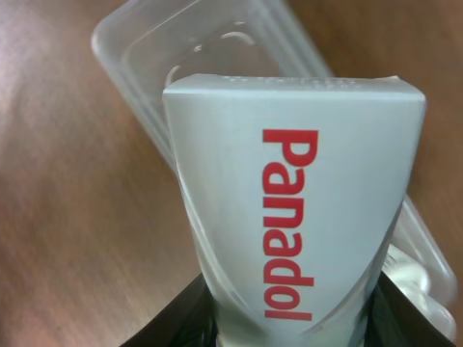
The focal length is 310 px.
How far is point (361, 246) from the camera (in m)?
0.073
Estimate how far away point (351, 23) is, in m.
0.331
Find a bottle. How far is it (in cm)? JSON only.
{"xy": [294, 146], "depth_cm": 6.5}
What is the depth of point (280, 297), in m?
0.079
